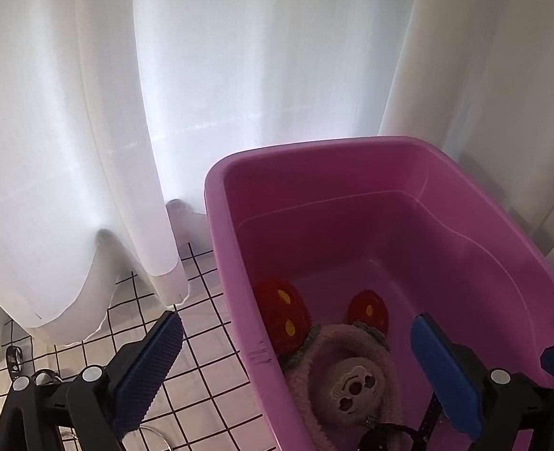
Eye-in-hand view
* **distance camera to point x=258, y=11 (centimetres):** 20.1
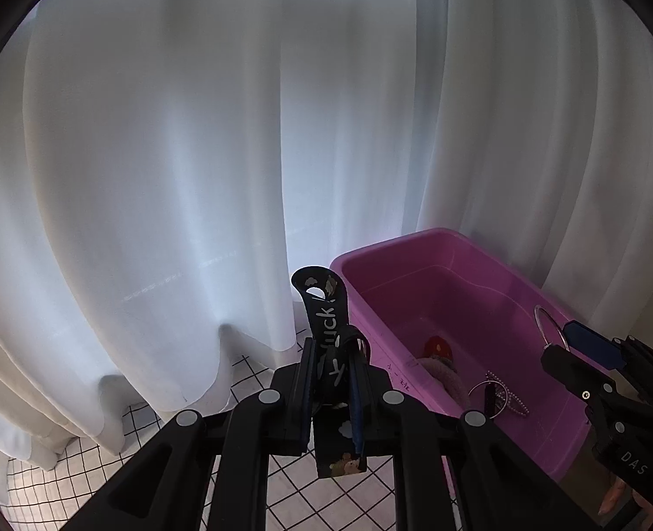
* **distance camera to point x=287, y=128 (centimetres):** 27.1
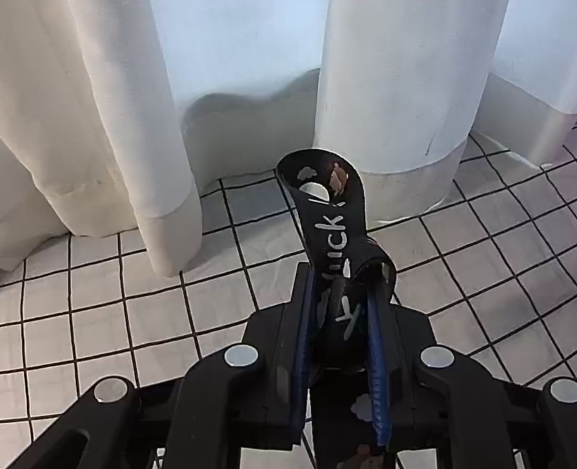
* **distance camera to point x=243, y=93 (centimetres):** 28.7
